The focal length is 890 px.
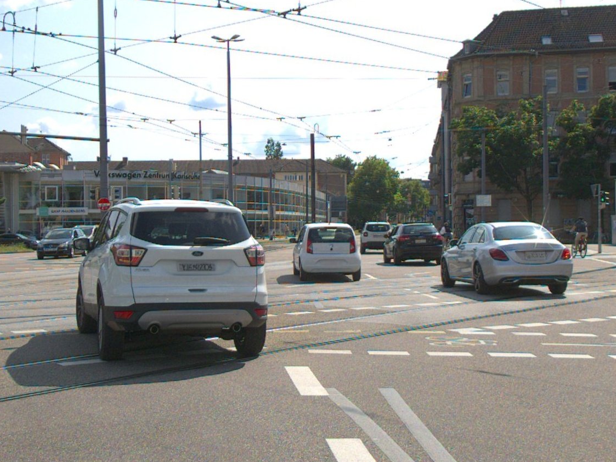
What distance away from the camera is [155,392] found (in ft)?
25.2

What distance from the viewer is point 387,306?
15.8m

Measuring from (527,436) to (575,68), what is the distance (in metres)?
75.8

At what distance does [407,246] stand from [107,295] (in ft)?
73.9

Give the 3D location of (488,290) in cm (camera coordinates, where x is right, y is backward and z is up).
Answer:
(361, -1806, -114)

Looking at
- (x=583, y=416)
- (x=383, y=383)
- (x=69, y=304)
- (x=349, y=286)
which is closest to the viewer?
(x=583, y=416)

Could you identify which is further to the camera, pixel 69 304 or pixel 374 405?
pixel 69 304

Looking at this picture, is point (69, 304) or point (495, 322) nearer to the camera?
point (495, 322)

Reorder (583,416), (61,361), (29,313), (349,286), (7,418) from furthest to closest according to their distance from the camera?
1. (349,286)
2. (29,313)
3. (61,361)
4. (583,416)
5. (7,418)

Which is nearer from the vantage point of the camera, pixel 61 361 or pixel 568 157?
pixel 61 361

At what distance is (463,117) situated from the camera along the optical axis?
68911 millimetres

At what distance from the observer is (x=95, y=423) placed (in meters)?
6.52

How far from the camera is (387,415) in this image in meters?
7.03

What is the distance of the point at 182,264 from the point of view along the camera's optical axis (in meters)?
8.63

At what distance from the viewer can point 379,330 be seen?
1222cm

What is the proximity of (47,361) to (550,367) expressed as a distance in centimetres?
533

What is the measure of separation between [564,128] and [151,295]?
73372 mm

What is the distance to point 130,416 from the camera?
6.84 meters

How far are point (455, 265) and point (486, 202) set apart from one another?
4402cm

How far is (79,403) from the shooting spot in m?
7.18

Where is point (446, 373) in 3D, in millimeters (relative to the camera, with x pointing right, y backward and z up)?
(1370, -8914, -1348)

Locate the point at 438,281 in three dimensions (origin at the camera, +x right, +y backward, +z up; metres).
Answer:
(3.24, -22.41, -1.20)

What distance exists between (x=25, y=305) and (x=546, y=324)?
9319mm
